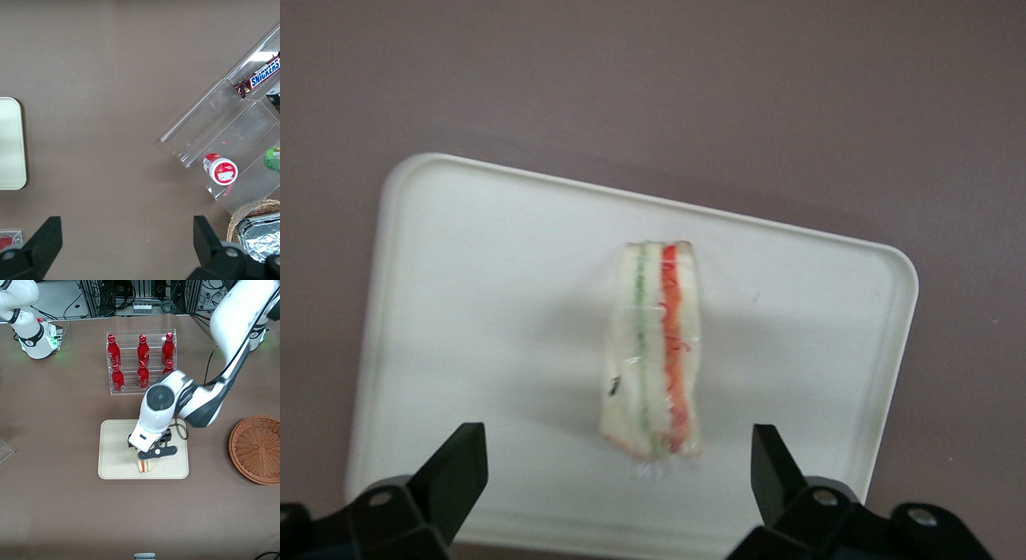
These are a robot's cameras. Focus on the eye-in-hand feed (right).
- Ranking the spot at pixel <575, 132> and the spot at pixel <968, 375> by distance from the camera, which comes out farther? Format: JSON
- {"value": "spot at pixel <968, 375>"}
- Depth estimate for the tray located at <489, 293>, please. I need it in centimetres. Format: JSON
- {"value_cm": 30.8}
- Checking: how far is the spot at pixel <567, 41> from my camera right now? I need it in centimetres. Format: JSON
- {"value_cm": 29.9}
